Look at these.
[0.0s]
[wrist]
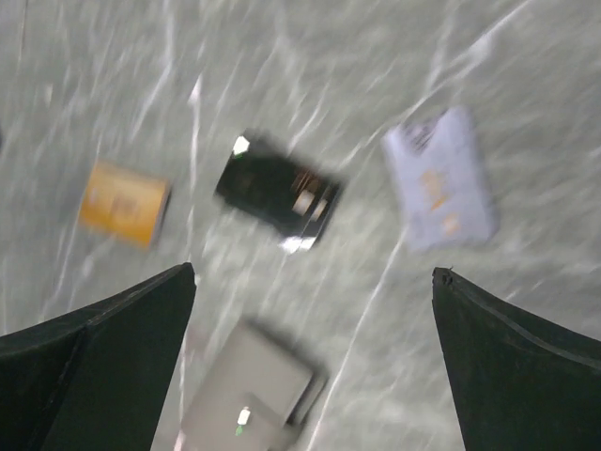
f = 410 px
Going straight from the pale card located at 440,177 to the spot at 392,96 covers 7.3 cm.
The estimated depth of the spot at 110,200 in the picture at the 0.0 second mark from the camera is 37.8 cm.
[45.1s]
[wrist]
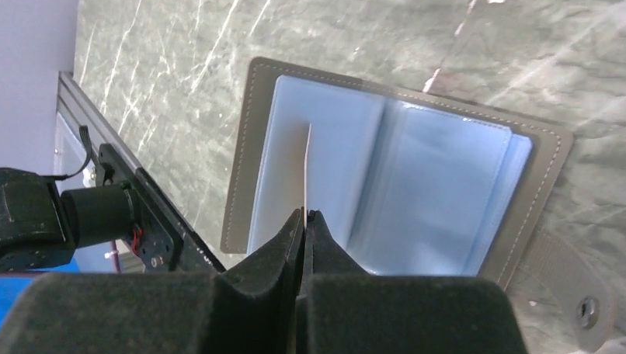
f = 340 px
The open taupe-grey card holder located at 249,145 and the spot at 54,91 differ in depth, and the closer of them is the open taupe-grey card holder located at 249,145.
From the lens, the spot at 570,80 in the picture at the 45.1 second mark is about 13.0 cm away.
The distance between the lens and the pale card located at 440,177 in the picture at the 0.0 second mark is 27.2 cm.
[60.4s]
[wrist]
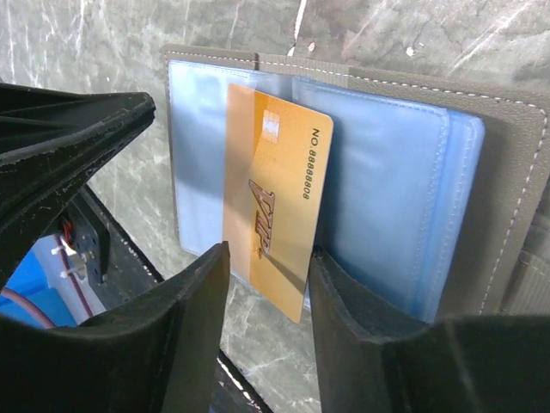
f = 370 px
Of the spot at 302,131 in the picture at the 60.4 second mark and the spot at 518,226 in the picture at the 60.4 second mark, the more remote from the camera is the spot at 302,131 in the picture at the 60.4 second mark.
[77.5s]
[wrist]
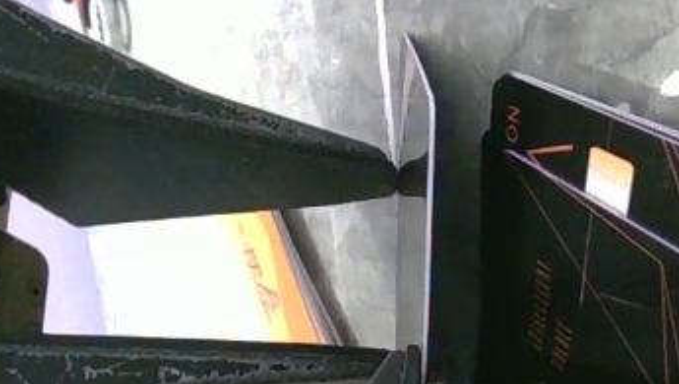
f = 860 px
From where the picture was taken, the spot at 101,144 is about 16.1 cm away.
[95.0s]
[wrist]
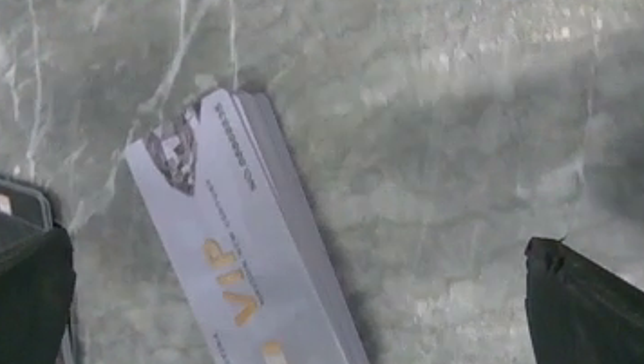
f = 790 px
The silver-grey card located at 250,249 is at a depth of 21.9 cm.
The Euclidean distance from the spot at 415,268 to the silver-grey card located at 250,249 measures 4.9 cm.
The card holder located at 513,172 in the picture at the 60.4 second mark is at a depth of 9.6 cm.
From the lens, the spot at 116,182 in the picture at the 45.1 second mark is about 40.2 cm away.
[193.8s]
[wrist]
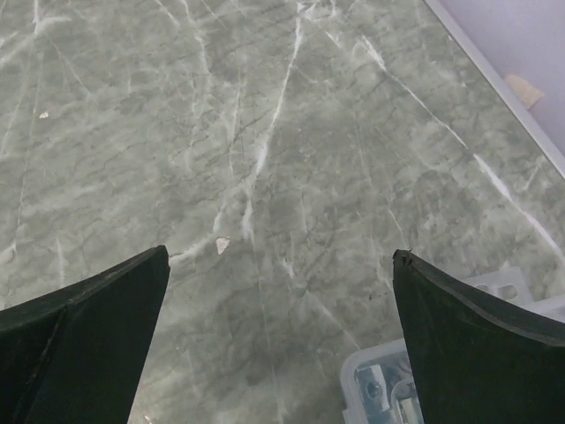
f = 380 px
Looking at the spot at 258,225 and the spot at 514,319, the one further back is the spot at 258,225.
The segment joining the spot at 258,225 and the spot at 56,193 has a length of 11.1 cm.
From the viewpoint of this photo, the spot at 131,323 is 11.8 cm away.
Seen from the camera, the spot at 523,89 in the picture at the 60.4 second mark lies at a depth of 8.9 cm.
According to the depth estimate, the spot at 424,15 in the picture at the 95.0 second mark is 17.4 cm from the camera.
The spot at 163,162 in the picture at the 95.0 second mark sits 23.2 cm from the camera.
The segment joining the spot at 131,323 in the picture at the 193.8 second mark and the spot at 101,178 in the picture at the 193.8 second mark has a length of 12.1 cm.
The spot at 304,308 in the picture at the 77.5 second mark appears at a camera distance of 22.2 cm.
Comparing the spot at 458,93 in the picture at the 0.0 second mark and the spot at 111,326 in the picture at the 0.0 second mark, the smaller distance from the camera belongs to the spot at 111,326 in the picture at the 0.0 second mark.
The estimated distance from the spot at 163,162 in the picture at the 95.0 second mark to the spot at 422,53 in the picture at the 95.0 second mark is 9.2 cm.
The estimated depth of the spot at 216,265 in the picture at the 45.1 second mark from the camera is 30.8 cm.
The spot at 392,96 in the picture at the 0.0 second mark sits 29.7 cm from the camera.
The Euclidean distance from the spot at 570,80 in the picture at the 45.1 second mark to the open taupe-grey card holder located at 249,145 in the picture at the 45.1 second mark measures 13.7 cm.
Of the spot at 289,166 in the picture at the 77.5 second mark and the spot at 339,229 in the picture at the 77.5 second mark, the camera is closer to the spot at 289,166 in the picture at the 77.5 second mark.
